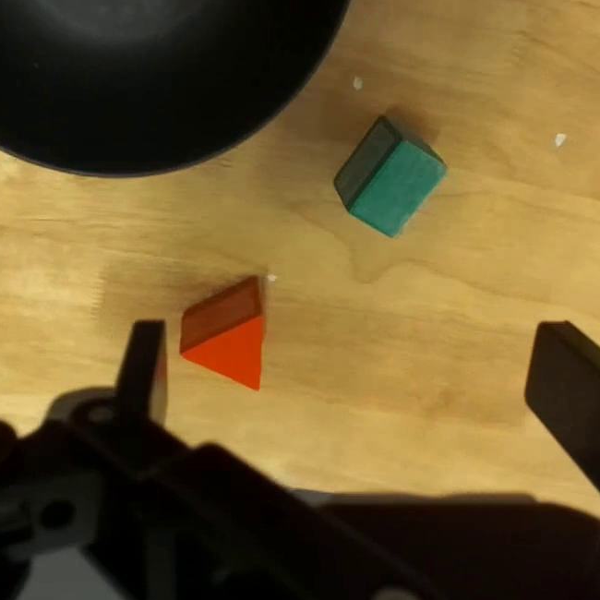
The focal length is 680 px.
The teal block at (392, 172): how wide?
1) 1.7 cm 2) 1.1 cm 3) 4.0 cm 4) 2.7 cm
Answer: 3)
